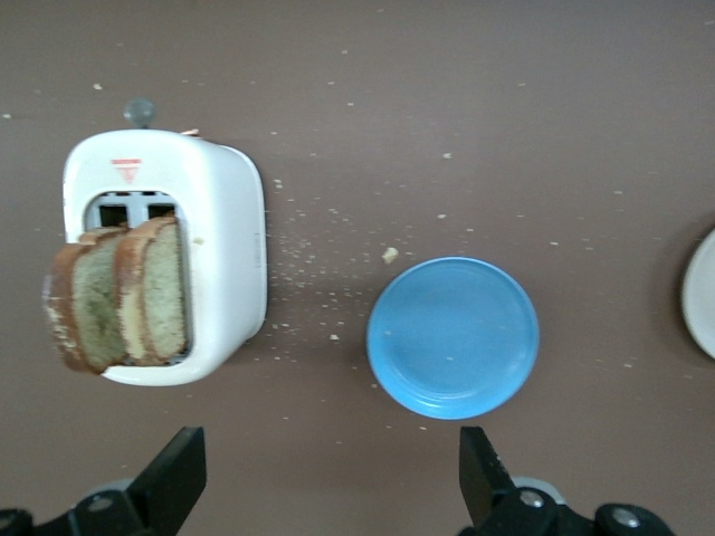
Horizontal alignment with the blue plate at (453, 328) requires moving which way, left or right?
right
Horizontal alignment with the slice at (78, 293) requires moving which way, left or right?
left
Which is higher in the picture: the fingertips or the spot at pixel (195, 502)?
the fingertips
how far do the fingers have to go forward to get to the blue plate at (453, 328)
35.6 centimeters
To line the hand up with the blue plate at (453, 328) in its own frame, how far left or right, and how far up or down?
right 12.0 centimeters, then down 3.7 centimeters
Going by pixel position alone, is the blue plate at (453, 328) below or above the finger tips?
above
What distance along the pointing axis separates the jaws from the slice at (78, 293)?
14.0 centimeters
